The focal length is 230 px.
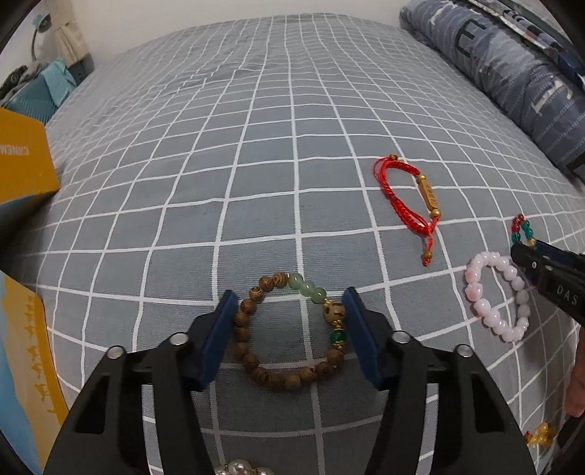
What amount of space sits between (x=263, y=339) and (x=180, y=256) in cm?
7.3

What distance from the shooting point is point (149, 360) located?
6.2 cm

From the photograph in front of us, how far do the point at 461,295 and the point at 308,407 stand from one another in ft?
0.366

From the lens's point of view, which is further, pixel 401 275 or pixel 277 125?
pixel 277 125

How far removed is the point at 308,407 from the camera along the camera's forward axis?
0.284 ft

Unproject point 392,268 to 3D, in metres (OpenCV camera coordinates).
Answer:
(0.058, 0.018, 0.125)

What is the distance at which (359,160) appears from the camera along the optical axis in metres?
0.180

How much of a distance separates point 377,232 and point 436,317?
0.213ft

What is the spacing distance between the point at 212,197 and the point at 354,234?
10.2 cm

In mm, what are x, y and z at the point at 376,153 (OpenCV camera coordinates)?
(74, -75, 186)

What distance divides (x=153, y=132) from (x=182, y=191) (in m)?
0.144

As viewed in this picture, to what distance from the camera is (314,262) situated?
12.9 cm

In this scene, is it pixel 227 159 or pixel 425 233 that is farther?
pixel 227 159

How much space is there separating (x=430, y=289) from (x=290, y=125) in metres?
0.192

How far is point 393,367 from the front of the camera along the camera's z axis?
61mm

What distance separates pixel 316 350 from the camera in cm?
10.2

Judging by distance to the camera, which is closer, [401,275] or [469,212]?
[401,275]

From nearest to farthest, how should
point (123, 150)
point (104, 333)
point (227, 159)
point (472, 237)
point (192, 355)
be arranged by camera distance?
1. point (192, 355)
2. point (104, 333)
3. point (472, 237)
4. point (227, 159)
5. point (123, 150)

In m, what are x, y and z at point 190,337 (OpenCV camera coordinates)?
(-0.038, 0.037, 0.074)

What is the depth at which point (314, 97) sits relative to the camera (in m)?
0.257

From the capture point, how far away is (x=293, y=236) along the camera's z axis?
0.139m

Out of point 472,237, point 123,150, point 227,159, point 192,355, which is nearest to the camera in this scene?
point 192,355

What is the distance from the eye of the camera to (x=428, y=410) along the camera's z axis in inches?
3.15
